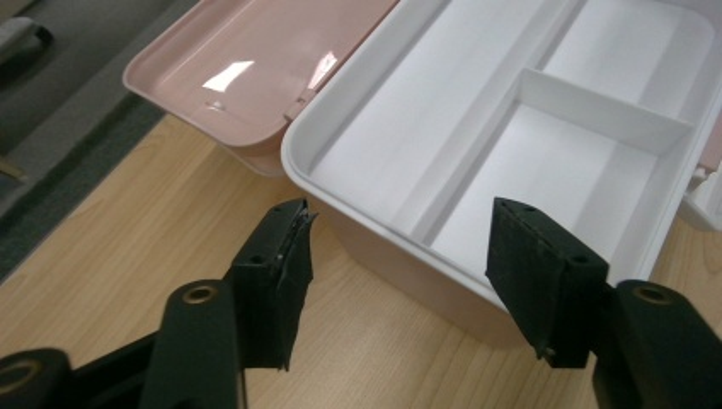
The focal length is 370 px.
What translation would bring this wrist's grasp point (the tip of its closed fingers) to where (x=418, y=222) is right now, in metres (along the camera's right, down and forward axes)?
(0.018, 0.001, 0.067)

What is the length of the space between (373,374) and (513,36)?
233 millimetres

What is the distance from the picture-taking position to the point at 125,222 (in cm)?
33.0

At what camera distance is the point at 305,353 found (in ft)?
0.855

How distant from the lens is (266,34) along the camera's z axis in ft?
0.917

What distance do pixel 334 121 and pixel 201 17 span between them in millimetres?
163

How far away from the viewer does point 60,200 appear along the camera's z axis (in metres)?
1.114

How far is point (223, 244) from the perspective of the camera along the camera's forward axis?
1.006 ft

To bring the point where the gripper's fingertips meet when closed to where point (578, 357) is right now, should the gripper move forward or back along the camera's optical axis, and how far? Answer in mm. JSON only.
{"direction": "back", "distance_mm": 41}

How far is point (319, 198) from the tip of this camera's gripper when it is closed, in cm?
6.3

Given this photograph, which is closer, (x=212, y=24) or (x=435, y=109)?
(x=435, y=109)

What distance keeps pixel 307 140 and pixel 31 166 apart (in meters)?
1.442

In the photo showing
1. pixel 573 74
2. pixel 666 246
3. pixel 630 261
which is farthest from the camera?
pixel 666 246

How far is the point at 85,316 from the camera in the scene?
297 mm

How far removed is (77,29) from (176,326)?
189.7 centimetres

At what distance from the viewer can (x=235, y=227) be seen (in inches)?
12.27

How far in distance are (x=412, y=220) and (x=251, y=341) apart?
12.1 centimetres

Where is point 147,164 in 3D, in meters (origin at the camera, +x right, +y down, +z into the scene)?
(-0.207, -0.039, 0.356)

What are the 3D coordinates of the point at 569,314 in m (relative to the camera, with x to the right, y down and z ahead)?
(0.040, 0.021, 0.070)

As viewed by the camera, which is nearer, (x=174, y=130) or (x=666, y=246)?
(x=666, y=246)

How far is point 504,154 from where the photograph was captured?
0.195m

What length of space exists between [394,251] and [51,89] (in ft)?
5.483

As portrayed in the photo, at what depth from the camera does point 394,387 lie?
0.799 ft

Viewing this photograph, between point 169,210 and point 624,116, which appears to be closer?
point 624,116

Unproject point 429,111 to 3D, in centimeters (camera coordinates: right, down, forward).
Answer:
(3.8, -5.2, 20.6)

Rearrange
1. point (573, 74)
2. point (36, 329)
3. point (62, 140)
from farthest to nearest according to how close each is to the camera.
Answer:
1. point (62, 140)
2. point (36, 329)
3. point (573, 74)

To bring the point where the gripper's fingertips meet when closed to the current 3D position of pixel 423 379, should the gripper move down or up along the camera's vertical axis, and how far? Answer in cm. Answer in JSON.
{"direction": "down", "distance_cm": 10.8}
